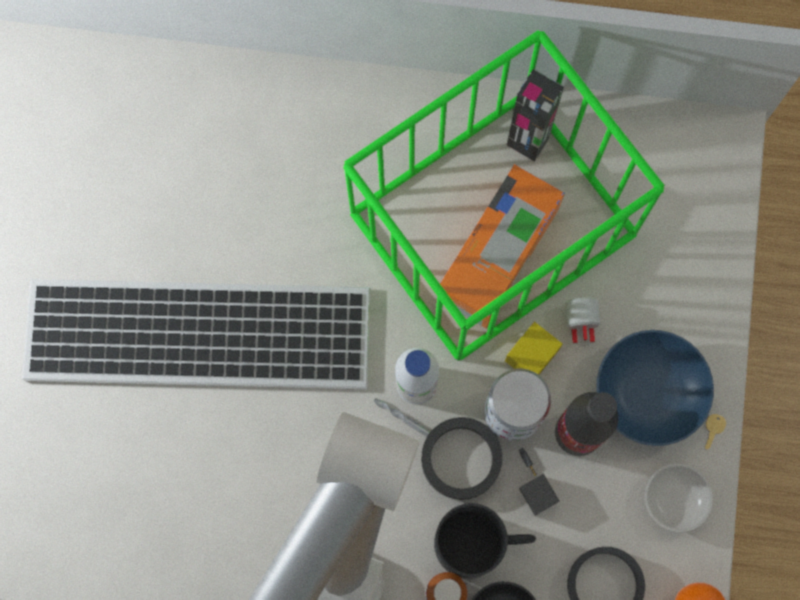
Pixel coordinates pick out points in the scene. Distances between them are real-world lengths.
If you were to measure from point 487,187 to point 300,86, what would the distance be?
11.11 inches

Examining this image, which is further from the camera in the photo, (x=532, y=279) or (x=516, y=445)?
(x=516, y=445)

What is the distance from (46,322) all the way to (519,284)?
61.6cm

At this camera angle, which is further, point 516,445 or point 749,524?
point 749,524

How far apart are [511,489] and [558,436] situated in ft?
0.294

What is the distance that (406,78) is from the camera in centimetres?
188.5

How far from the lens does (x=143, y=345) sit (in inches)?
70.67

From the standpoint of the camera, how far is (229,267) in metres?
1.831

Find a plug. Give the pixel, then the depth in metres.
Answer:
[582, 317], 1.774 metres

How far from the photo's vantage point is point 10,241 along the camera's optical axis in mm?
1840

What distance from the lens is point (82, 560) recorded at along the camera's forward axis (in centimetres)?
175.2

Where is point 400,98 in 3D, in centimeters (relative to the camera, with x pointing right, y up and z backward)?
(0.1, 26.6, -187.9)

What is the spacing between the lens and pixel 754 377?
8.818ft

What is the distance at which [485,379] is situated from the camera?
5.898 feet

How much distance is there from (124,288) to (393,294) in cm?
34.2

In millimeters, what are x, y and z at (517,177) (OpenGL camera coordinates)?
(147, 153, -1778)

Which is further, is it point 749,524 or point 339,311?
point 749,524

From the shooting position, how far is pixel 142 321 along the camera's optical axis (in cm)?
179.9
